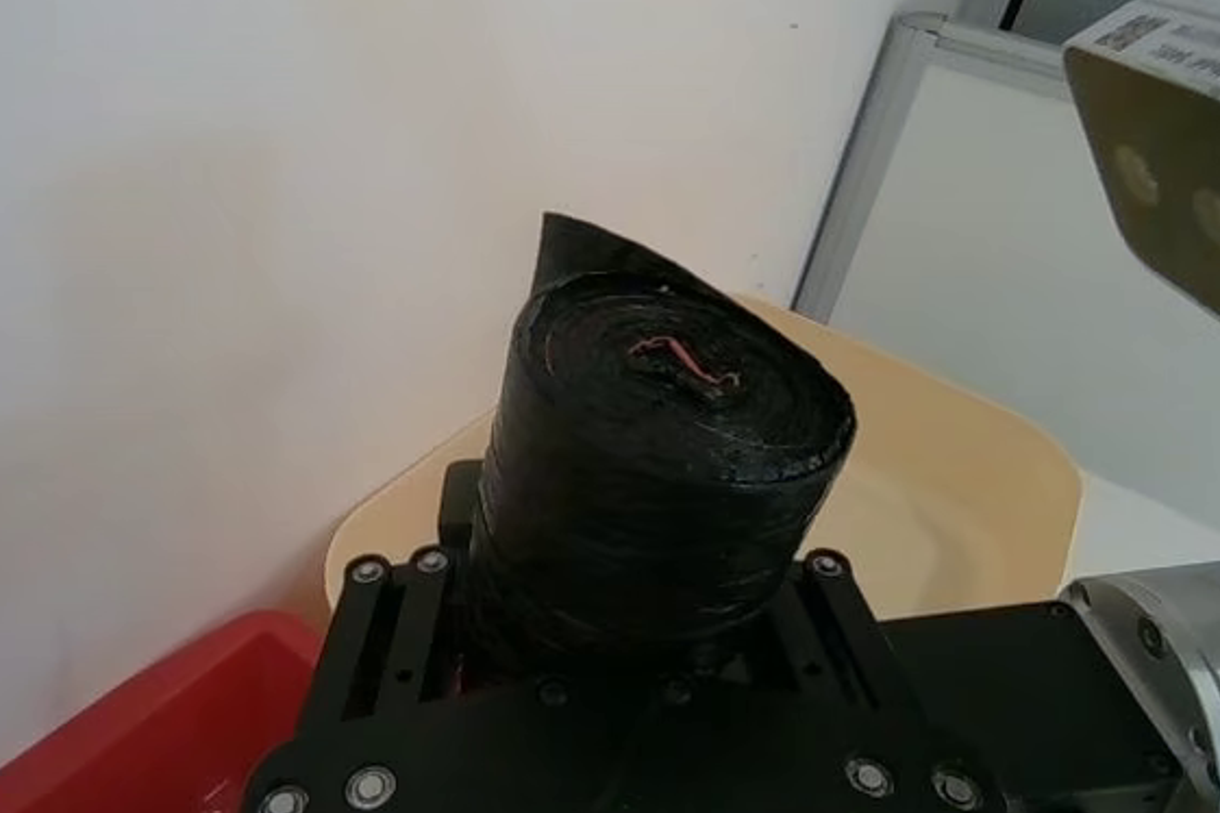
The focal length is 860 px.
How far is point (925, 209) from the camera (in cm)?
66.1
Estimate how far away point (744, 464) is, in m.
0.110
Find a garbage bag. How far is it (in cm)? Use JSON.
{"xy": [651, 457], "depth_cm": 10.7}
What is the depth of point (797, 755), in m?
0.109
